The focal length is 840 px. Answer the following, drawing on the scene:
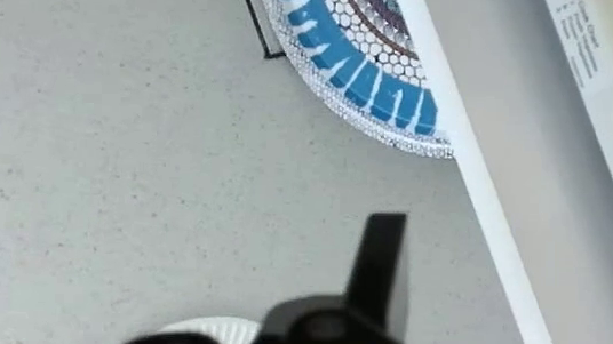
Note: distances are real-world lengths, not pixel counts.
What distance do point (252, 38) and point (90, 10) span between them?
0.151 meters

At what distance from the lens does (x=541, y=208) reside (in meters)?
0.339

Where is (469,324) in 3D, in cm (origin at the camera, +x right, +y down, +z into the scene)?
(17.9, 16.9, 91.4)

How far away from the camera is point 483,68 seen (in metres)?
0.340

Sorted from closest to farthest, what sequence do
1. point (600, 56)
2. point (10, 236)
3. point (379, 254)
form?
point (379, 254)
point (600, 56)
point (10, 236)

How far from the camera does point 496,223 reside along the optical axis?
33.8 centimetres

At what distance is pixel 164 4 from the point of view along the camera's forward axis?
2.768 ft

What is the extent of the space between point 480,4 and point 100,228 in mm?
519

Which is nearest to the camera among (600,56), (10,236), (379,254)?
(379,254)

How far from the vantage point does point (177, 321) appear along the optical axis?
79.4 centimetres

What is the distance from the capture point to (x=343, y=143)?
89.4cm

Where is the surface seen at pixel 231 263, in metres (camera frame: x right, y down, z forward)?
(-0.067, 0.086, 0.820)

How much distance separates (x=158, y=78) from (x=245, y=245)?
0.177 meters

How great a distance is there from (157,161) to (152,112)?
0.046 metres

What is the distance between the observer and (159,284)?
794 mm

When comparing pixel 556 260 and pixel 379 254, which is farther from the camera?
pixel 556 260

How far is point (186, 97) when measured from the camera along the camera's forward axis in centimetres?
83.4

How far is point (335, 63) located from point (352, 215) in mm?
158

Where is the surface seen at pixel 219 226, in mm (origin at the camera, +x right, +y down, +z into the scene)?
(-79, 51, 822)

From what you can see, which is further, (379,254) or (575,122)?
(575,122)

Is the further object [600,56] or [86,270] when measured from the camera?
[86,270]

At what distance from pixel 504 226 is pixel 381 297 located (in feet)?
0.715

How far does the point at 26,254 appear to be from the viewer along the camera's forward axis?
0.761 metres
